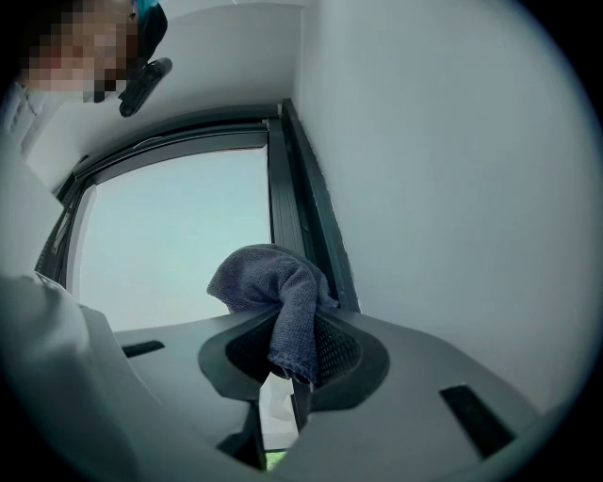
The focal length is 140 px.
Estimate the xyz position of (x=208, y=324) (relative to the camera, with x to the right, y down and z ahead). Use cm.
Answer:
(-5.3, 4.9, 6.5)

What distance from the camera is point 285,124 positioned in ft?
0.859

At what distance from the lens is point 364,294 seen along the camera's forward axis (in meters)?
0.106

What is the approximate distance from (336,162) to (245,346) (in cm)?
17.0

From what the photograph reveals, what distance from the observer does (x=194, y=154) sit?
333 millimetres

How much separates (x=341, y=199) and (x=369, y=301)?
96 mm

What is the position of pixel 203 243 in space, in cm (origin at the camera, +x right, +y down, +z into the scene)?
(-21.8, 1.1, 27.6)

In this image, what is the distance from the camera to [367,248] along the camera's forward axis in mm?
101

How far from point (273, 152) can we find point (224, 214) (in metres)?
0.182

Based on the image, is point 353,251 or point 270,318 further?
point 353,251

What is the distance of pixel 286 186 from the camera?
0.185 meters

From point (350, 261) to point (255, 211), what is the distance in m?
0.265

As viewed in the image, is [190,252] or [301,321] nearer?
[301,321]

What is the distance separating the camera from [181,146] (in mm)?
290

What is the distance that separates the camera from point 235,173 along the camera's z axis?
342 mm

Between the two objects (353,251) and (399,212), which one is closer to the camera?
(399,212)

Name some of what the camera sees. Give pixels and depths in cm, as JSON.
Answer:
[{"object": "dark blue-grey terry cloth", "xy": [272, 281], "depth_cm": 10.3}]

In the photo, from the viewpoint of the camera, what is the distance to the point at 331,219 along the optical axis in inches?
5.53
